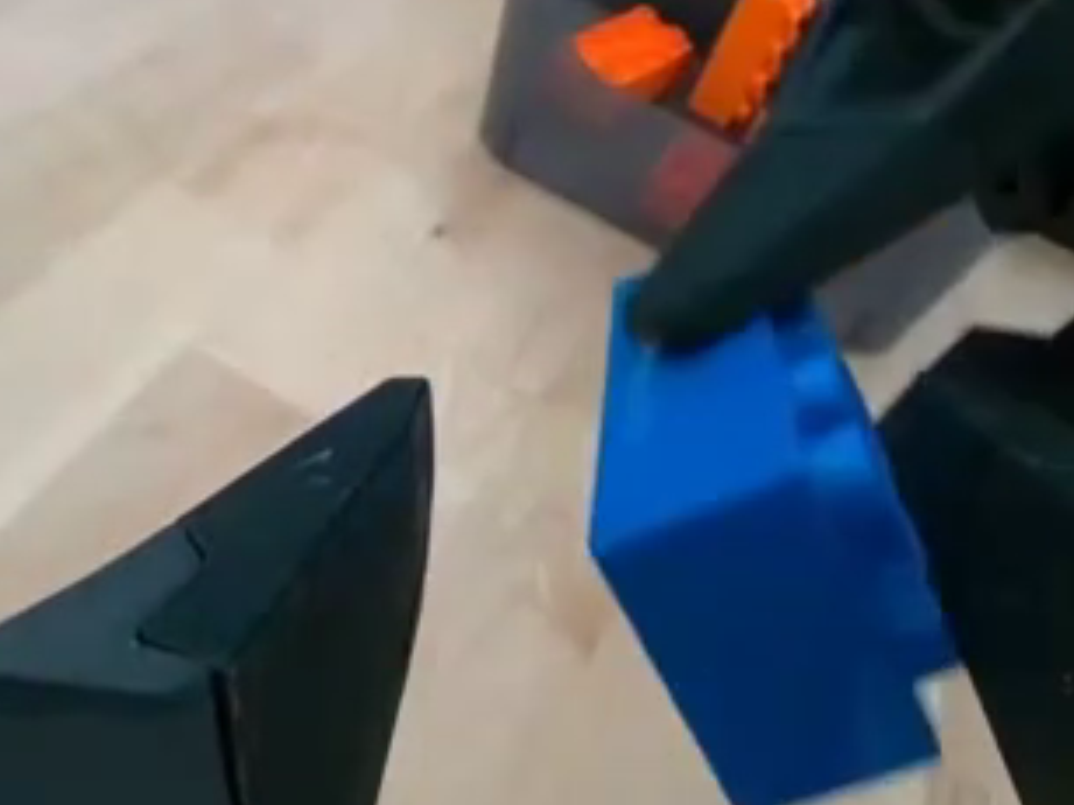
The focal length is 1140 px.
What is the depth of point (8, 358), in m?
0.302
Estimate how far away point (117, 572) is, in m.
0.069
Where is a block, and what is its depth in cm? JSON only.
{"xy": [760, 551], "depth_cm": 9.7}
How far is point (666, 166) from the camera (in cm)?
39.2
